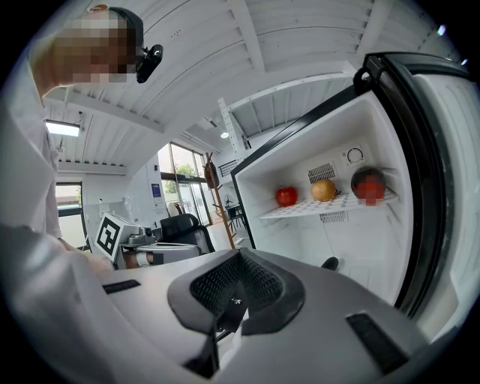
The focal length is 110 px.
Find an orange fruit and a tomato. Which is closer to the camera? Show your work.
Orange fruit: at (323, 190), depth: about 24.7 cm
Tomato: at (286, 196), depth: about 38.2 cm
Compare the depths: 24.7 < 38.2
Answer: orange fruit
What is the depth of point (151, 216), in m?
2.62
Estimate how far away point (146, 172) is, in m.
2.84
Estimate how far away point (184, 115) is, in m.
1.56
